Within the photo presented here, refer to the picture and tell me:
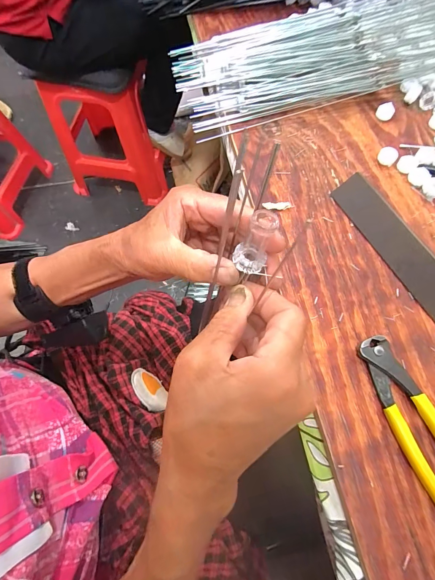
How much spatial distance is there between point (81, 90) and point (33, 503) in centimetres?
102.7

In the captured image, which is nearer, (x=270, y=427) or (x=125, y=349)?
(x=270, y=427)

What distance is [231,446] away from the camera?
0.545ft

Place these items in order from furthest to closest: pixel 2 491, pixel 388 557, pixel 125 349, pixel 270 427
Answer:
pixel 125 349, pixel 388 557, pixel 2 491, pixel 270 427

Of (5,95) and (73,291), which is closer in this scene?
(73,291)

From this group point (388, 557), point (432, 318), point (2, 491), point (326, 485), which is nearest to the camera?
point (2, 491)

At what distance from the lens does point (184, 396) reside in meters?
0.17

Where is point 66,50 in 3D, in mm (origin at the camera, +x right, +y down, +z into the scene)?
(-377, -598, 772)

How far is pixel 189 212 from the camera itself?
227 mm

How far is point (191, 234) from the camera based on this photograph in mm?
251

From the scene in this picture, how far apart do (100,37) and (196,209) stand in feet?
2.71

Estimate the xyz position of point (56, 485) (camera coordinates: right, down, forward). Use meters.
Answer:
(-0.143, 0.174, 0.274)

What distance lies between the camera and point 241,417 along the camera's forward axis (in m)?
0.16

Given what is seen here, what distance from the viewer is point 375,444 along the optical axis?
275 mm

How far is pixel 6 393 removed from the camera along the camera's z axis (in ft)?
0.94

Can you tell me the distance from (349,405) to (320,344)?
0.06 metres

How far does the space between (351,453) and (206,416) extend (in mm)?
183

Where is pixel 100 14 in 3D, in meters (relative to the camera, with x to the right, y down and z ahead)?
(-0.269, -0.636, 0.711)

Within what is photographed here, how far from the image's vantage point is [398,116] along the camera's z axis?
16.96 inches

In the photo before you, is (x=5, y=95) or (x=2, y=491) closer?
(x=2, y=491)

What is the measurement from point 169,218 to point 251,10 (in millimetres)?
519

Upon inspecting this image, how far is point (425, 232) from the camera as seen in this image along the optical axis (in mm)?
358

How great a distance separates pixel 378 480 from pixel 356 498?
0.95 inches
